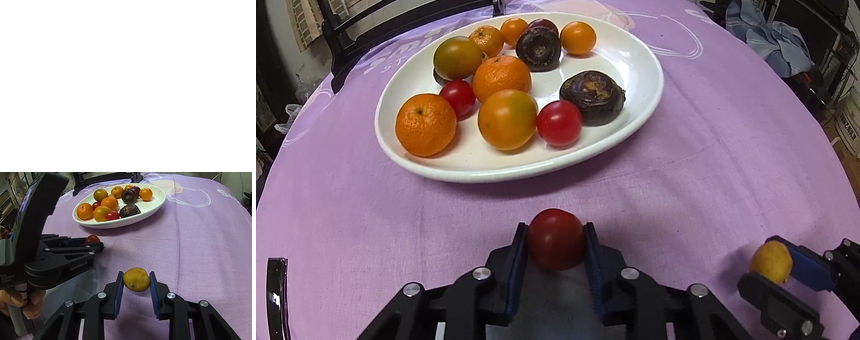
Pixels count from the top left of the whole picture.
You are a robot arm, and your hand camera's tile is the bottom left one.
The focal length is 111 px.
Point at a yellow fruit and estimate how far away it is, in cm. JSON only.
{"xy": [136, 279], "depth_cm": 10.4}
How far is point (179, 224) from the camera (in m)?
0.216
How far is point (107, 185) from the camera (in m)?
0.468
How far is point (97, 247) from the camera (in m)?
0.172
